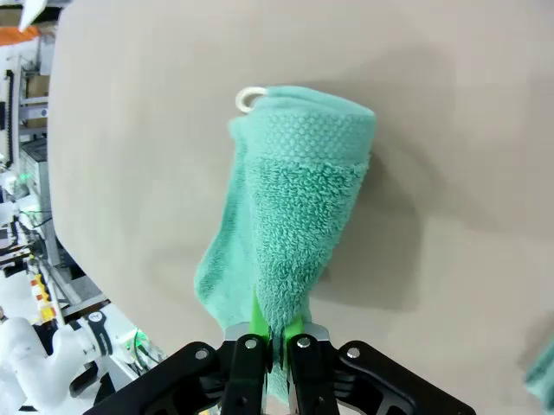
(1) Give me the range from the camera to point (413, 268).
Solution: 20.2 centimetres
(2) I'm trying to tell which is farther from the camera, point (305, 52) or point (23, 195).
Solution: Point (23, 195)
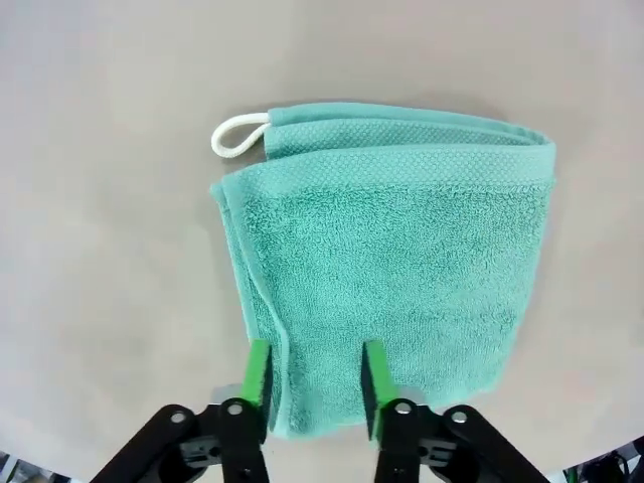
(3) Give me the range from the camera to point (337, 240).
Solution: 16.9 centimetres
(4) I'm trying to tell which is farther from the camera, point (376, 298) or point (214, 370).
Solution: Point (214, 370)
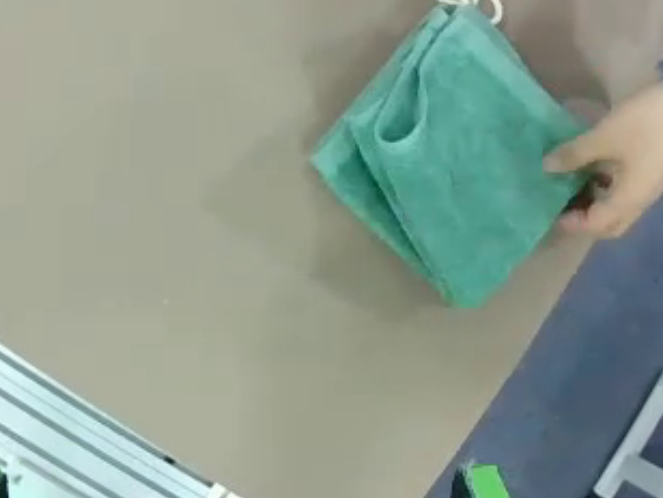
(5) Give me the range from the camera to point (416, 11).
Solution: 60.7 centimetres
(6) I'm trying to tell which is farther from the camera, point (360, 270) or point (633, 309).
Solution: Point (633, 309)
